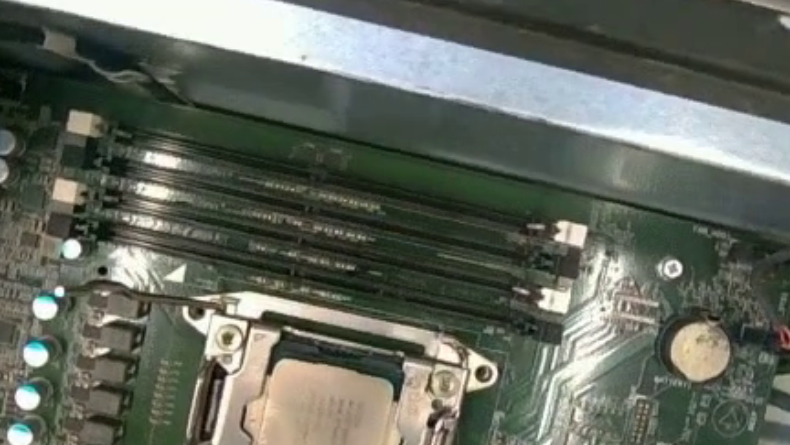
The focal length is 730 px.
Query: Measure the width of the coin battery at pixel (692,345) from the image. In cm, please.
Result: 2.4
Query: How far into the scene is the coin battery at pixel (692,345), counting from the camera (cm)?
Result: 23.5
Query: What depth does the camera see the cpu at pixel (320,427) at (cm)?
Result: 23.0
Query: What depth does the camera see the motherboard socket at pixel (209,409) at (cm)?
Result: 23.2
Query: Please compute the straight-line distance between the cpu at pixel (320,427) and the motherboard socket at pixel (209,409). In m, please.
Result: 0.036
